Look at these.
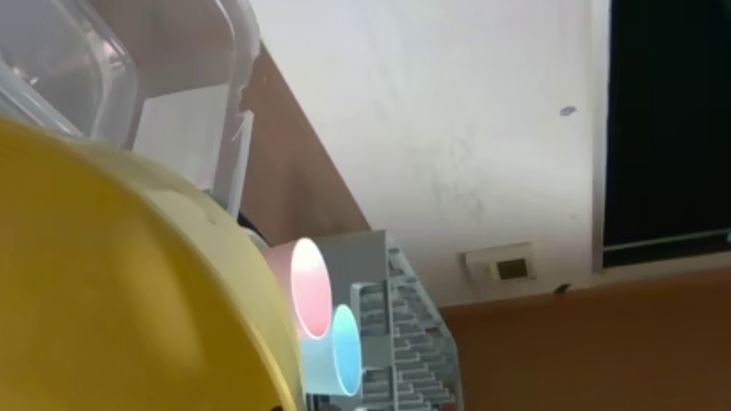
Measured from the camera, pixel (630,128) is 0.857 m away.
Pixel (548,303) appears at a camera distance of 1.280 m.
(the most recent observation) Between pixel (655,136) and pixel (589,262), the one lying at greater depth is pixel (589,262).
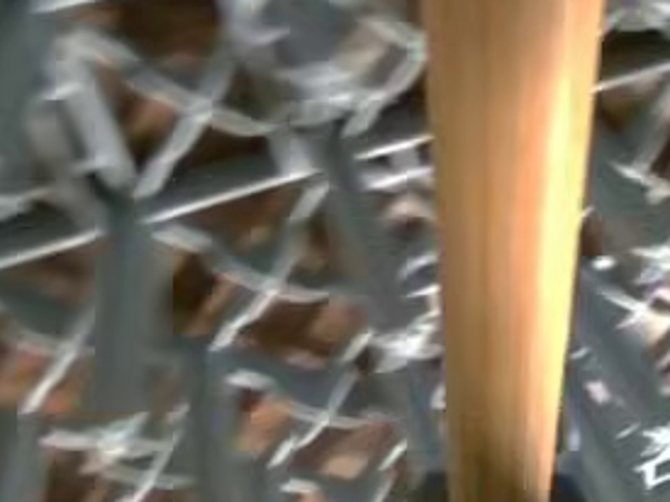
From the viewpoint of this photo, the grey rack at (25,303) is 0.219 m away.
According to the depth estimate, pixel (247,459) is 0.267 m from the camera.
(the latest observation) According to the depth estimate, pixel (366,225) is 0.172 m from the camera.
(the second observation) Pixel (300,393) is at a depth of 0.246 m.
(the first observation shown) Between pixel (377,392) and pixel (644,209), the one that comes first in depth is pixel (377,392).
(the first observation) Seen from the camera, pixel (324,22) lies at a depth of 0.676 m.
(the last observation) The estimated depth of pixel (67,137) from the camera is 0.195 m.
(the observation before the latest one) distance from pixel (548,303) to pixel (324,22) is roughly 0.859 m
